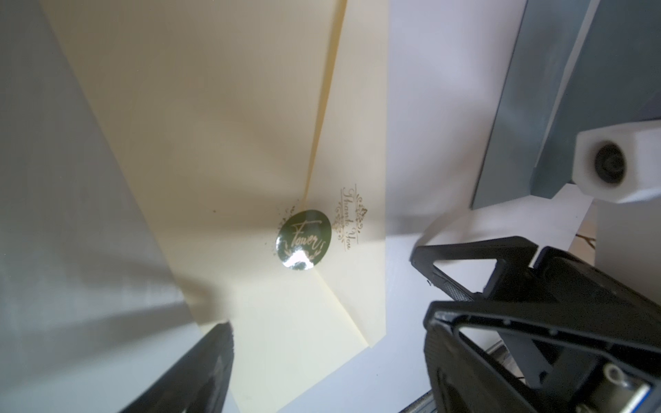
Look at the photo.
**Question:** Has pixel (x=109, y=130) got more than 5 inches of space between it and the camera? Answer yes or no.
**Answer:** No.

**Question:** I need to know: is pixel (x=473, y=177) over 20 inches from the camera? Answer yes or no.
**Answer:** No.

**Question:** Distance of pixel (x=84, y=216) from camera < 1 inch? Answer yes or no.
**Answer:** No.

